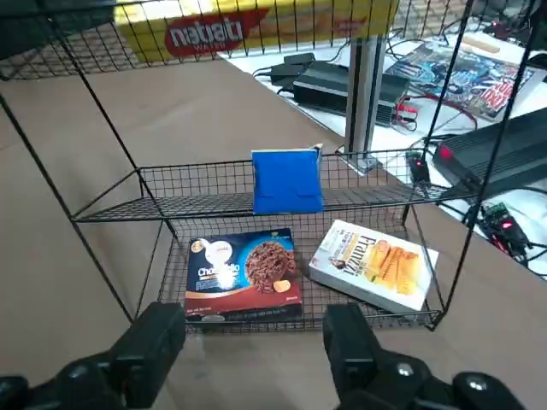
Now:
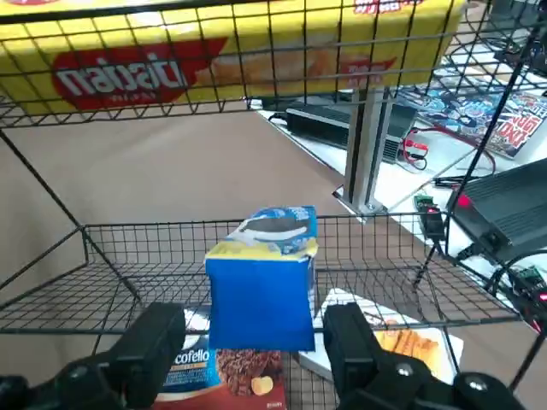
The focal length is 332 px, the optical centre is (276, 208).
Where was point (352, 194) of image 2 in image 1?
[352, 147]
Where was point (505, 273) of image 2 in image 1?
[479, 210]
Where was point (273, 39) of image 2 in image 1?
[295, 8]
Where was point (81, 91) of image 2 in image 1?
[179, 43]
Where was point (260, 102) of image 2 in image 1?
[269, 78]
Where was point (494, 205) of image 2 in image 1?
[470, 154]
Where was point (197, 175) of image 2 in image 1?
[216, 141]
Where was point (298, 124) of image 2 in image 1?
[304, 95]
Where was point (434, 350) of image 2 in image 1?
[416, 259]
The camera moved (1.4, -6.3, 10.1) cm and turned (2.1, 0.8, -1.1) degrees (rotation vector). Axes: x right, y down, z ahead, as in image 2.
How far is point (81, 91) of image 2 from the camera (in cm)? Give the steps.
In image 1: (179, 43)
Lens distortion: small
Without the rotation = (179, 43) rotated by (-2.1, -0.8, 1.1) degrees = (179, 55)
Shift in x = 179 - 81 = 98 px
Pixels from centre = 179 - 276 = -97 px
Depth = (focal length * move right - pixels from centre * move ahead) / shift = (332 * 1.4 - (-97) * 10.1) / 98 = (464.8 - (-979.7)) / 98 = 1444.5 / 98 = 14.7 cm
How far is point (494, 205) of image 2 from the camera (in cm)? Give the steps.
In image 1: (470, 154)
Lens distortion: small
Without the rotation = (470, 154) rotated by (-2.1, -0.8, 1.1) degrees = (464, 170)
Shift in y = 170 - 205 = -35 px
Pixels from centre = 170 - 208 = -38 px
Depth = (focal length * move down - pixels from centre * move ahead) / shift = (332 * (-6.3) - (-38) * 10.1) / (-35) = (-2091.6 - (-383.8)) / (-35) = -1707.8 / (-35) = 48.8 cm
